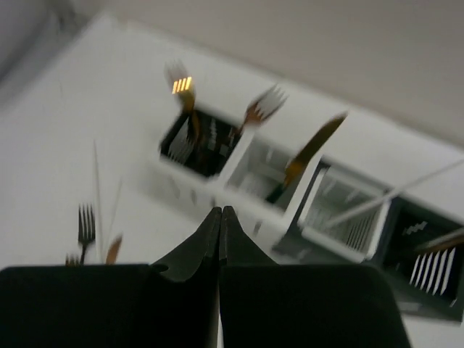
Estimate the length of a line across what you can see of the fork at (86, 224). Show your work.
True span ~ 7.3 cm
Edges: (86, 204), (86, 251)
Span in the image = 251 - 204 = 47 px
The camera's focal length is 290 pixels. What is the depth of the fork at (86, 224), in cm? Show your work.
Depth = focal length * true span / span in the image = 290 * 7.3 / 47 = 45.0 cm
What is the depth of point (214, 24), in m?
0.507
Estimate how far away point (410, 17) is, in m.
0.360
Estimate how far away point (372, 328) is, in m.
0.029
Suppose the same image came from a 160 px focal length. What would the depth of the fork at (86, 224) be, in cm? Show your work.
Depth = focal length * true span / span in the image = 160 * 7.3 / 47 = 24.9 cm
